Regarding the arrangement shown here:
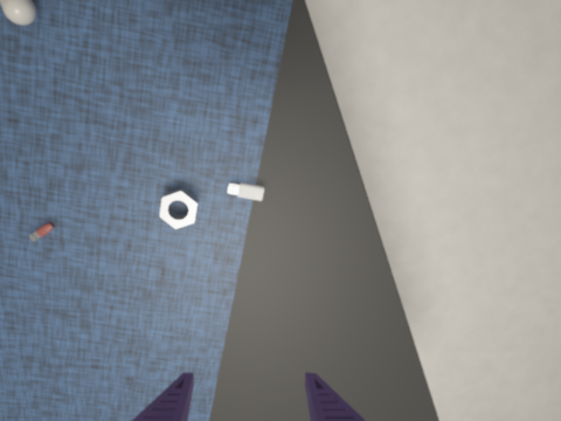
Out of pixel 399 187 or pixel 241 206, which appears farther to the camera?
pixel 399 187

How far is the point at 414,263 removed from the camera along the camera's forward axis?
1.497 m

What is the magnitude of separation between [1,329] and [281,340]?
36.2cm

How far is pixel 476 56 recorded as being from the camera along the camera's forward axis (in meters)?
1.281

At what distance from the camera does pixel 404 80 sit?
127.9 cm

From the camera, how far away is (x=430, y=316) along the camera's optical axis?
1.581m

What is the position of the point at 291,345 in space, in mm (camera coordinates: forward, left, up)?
(498, -14, -182)

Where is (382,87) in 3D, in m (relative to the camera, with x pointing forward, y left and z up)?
(1.278, -0.345, 0.419)

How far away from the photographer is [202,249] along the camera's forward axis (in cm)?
44.2

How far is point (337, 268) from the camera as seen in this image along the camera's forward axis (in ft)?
1.541

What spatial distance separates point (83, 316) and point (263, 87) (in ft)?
1.182

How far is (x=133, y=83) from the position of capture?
0.378m

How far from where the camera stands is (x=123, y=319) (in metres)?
0.460

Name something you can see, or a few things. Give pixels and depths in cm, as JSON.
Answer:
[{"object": "USB stick", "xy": [247, 191], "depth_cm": 41.7}, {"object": "plug", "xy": [42, 230], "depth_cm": 40.4}, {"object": "bulb", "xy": [19, 11], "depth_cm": 32.4}, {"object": "nut", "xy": [175, 216], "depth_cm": 41.5}]

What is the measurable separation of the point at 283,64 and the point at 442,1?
3.611ft

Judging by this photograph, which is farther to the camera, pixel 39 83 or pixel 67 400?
pixel 67 400

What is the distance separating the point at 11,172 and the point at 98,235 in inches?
4.59
